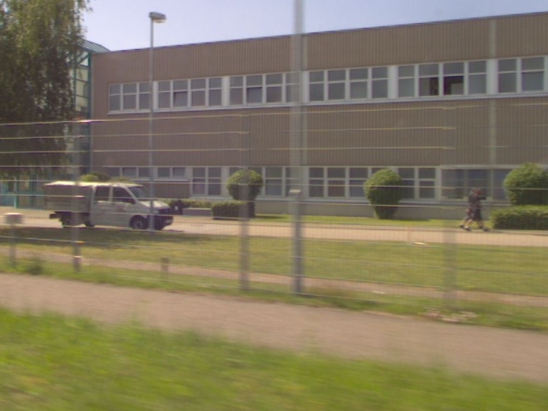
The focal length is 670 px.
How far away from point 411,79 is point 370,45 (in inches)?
115

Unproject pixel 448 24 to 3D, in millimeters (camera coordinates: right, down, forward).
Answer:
(9184, -9371, 37044)

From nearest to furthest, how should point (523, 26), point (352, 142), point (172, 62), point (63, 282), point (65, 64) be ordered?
point (63, 282) < point (65, 64) < point (523, 26) < point (352, 142) < point (172, 62)

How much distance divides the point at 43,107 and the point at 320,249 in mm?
12266

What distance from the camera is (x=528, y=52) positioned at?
118ft

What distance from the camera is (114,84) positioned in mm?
43504

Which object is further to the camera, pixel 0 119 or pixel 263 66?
pixel 263 66

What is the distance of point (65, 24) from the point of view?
21.6m

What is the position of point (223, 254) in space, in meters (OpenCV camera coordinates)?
(-1.32, 1.18, 17.09)

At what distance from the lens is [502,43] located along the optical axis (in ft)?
119

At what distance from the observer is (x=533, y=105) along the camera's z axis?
35913 millimetres

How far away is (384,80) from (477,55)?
4862 mm

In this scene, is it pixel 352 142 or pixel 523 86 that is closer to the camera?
pixel 523 86

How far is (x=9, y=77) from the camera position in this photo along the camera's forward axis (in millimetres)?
20922

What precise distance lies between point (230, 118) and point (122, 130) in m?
7.72

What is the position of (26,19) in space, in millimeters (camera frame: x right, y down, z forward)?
(-8533, -6175, 21841)

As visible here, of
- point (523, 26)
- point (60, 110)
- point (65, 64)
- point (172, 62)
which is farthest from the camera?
point (172, 62)

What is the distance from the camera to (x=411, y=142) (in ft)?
124

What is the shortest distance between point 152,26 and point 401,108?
1843 cm

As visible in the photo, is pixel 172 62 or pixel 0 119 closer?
pixel 0 119

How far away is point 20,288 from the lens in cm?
794

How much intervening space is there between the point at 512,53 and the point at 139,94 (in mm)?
22098

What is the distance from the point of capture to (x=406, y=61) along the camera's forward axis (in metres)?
37.7
